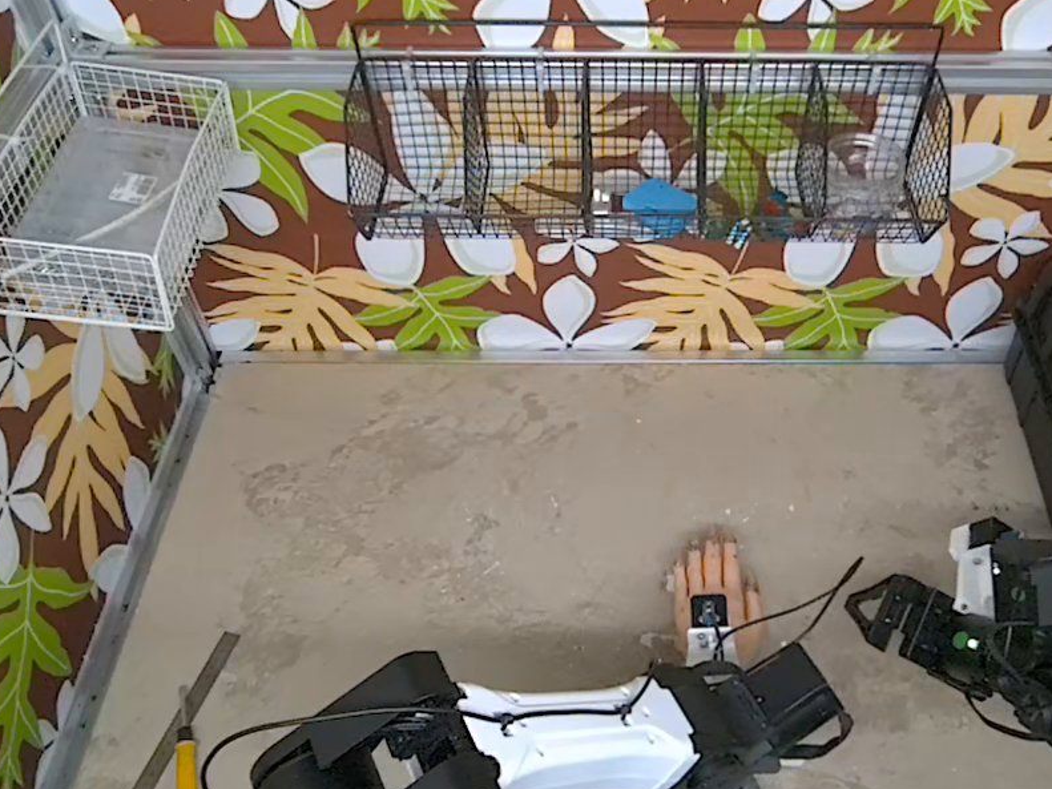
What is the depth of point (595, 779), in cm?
56.6
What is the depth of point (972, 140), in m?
1.03
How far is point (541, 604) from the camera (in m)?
1.01
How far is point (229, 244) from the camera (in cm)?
114.0
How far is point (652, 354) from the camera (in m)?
1.27
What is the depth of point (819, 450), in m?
1.16
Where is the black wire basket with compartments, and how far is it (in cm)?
(551, 131), 100.1 cm
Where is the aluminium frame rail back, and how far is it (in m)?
(283, 69), 0.937 m
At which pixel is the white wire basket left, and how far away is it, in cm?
(88, 192), 86.9 cm
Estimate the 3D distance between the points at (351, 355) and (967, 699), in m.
0.86
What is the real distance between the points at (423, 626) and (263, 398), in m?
0.40
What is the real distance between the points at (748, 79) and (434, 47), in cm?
30.5
